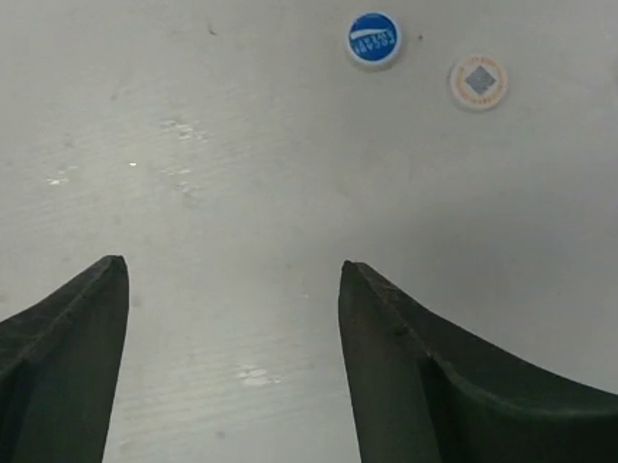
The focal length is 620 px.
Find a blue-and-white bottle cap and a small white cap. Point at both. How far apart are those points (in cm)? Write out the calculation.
Blue-and-white bottle cap: at (372, 37), depth ≈ 31.8 cm
Small white cap: at (478, 80), depth ≈ 31.5 cm
Difference across the image ≈ 5.8 cm
Depth difference = 31.8 - 31.5 = 0.3 cm
Distance = sqrt(difference across the image^2 + depth difference^2) = sqrt(5.8^2 + 0.3^2) = 5.8 cm
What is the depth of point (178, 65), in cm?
34.3
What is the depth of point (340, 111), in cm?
33.4
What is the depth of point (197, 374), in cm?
34.5
